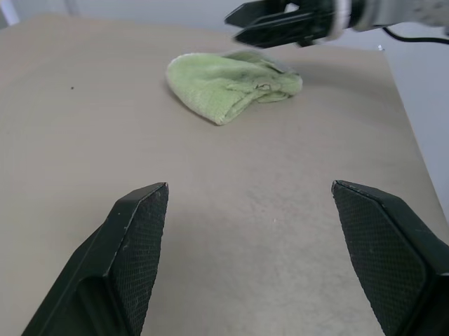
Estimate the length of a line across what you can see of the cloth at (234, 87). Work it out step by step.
True size ≈ 17.7 cm
Edge pixels: (173, 91), (301, 84)
Apparent size = √((301 - 173)² + (91 - 84)²) = 128 px
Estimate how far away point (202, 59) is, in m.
0.378
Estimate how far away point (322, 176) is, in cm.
27.9
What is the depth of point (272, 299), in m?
0.191
